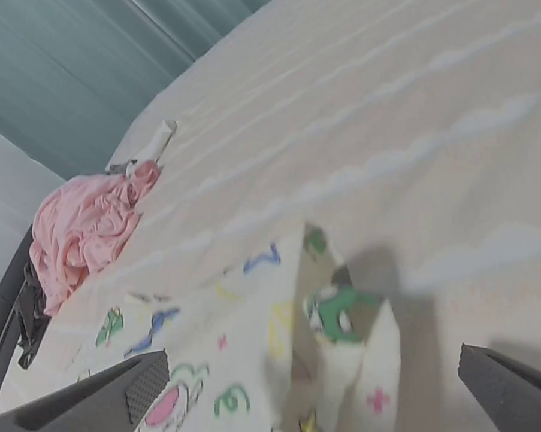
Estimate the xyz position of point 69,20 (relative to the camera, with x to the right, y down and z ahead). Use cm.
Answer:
(-108.1, -99.8, 130.8)

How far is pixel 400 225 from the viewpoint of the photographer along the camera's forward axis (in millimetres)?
147

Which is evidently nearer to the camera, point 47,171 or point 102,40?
point 102,40

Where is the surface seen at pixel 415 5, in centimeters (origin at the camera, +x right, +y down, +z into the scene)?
(14.7, -22.0, 26.0)

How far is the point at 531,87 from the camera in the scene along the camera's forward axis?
4.96 inches

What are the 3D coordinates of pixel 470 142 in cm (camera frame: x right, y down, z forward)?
(10.5, -3.8, 14.0)

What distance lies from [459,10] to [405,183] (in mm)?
189

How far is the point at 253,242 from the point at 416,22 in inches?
9.81

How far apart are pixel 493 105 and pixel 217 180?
0.870ft

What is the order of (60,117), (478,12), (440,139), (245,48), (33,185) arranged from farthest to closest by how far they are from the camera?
(33,185)
(60,117)
(245,48)
(478,12)
(440,139)

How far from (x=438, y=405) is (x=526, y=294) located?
5.3 cm

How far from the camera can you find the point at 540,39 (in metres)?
0.133

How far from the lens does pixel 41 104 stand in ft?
5.680

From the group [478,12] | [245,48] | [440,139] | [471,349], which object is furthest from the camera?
[245,48]

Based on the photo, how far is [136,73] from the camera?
1.545 m

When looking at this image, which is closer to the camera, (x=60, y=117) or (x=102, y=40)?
(x=102, y=40)

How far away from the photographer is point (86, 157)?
2.073 metres

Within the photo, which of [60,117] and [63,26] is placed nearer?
[63,26]

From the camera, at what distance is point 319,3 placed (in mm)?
509

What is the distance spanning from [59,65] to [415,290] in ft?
6.911

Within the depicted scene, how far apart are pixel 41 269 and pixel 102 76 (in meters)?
1.404

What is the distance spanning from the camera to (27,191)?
2.068 m

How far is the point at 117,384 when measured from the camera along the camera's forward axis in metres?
0.073
